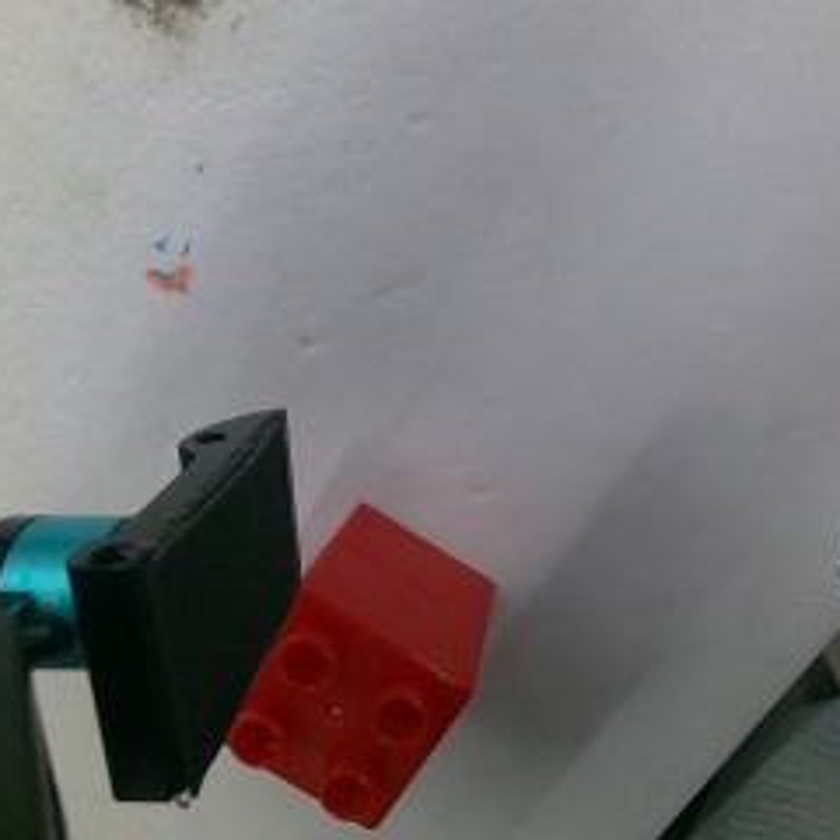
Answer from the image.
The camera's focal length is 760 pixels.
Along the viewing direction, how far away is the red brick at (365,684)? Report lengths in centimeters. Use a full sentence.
Looking through the camera, the red brick at (365,684) is about 11 centimeters away.
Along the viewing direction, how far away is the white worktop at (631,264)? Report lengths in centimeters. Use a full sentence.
Looking through the camera, the white worktop at (631,264) is about 13 centimeters away.
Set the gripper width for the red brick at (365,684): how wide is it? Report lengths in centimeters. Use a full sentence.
A grasp on the red brick at (365,684) requires a jaw opening of about 3 centimeters.
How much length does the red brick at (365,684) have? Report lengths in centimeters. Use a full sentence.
The real-world length of the red brick at (365,684) comes to approximately 5 centimeters.
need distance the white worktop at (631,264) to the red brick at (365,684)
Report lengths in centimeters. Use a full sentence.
Measured point to point, the white worktop at (631,264) and the red brick at (365,684) are 8 centimeters apart.
